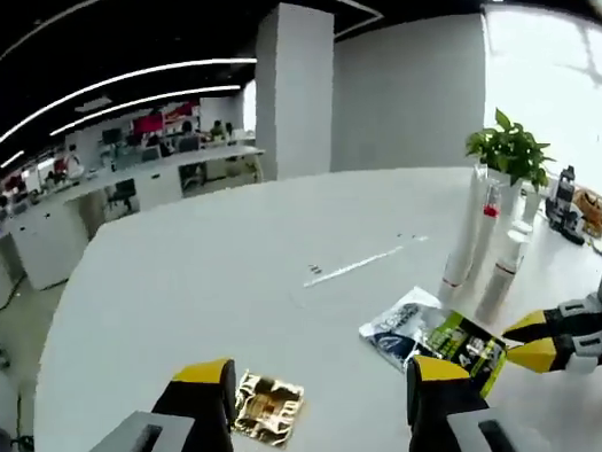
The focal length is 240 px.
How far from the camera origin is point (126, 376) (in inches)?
6.92

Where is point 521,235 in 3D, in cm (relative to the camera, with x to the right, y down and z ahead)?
(25.1, 0.4, 19.3)

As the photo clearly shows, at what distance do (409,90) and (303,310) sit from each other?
8.950 ft

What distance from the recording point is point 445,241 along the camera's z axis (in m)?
0.435

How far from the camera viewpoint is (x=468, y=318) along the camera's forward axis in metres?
0.243

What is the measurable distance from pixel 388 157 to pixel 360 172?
74.39 inches

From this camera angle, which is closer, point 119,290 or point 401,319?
point 401,319

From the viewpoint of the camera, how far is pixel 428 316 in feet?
0.839

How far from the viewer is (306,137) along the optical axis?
7.448 feet

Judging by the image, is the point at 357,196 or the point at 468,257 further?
the point at 357,196

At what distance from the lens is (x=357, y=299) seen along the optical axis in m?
0.299

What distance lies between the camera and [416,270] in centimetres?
35.1

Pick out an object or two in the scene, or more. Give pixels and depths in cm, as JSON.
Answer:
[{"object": "grey sachet", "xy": [401, 325], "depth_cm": 24.8}, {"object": "green-and-black sachet", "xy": [462, 344], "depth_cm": 20.5}, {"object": "gold foil packet", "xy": [266, 407], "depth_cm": 16.9}]

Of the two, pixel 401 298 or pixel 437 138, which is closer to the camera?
pixel 401 298

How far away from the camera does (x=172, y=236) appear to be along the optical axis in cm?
48.4

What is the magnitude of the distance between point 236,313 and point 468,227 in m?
0.293

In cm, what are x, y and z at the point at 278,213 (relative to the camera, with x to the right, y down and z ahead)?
(-5.4, -2.9, 57.6)

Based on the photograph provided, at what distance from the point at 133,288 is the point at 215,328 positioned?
18.4 cm
